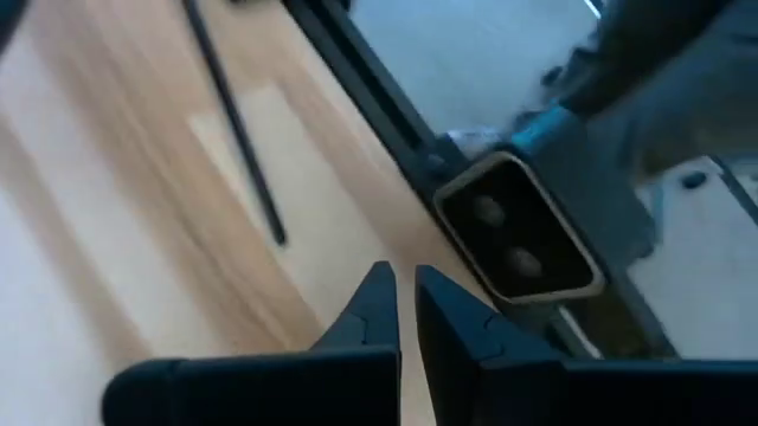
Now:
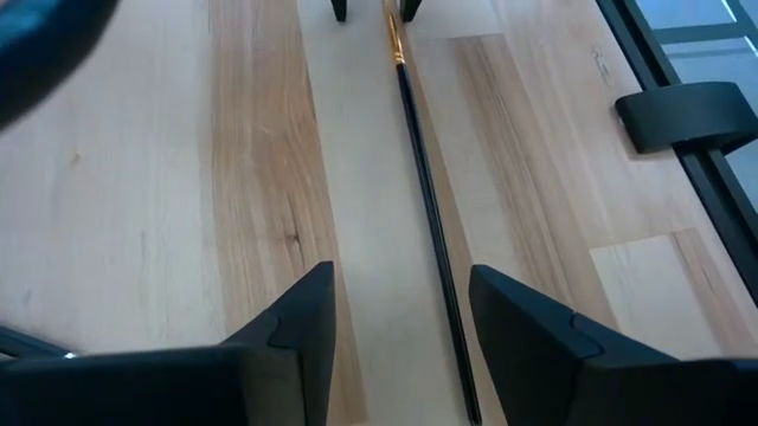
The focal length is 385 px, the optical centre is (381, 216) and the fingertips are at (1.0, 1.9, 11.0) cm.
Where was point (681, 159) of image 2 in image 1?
[290, 8]
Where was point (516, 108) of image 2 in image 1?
out of view
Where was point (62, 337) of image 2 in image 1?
out of view
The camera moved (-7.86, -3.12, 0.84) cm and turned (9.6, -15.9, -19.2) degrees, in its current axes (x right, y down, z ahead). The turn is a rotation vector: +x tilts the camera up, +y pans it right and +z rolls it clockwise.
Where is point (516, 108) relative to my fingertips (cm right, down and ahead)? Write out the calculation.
In image 1: out of view, so can't triangulate
Estimated depth ≈ 15.7 cm
Right of the camera = (x − centre x) × depth ÷ focal length = (516 − 381) × 15.7 ÷ 385 = 5.5 cm
Down from the camera = (y − centre y) × depth ÷ focal length = (108 − 216) × 15.7 ÷ 385 = -4.4 cm
Offset = (right, down, depth) − fingertips = (5.5, -4.4, 15.7) − (1.0, 1.9, 11.0) = (4.5, -6.3, 4.7) cm
Between the fingers? no
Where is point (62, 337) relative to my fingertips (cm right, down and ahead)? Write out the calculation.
In image 1: out of view, so can't triangulate
Estimated depth ≈ 11.1 cm
Right of the camera = (x − centre x) × depth ÷ focal length = (62 − 381) × 11.1 ÷ 385 = -9.2 cm
Down from the camera = (y − centre y) × depth ÷ focal length = (337 − 216) × 11.1 ÷ 385 = 3.5 cm
Offset = (right, down, depth) − fingertips = (-9.2, 3.5, 11.1) − (1.0, 1.9, 11.0) = (-10.2, 1.6, 0.1) cm
Between the fingers? no
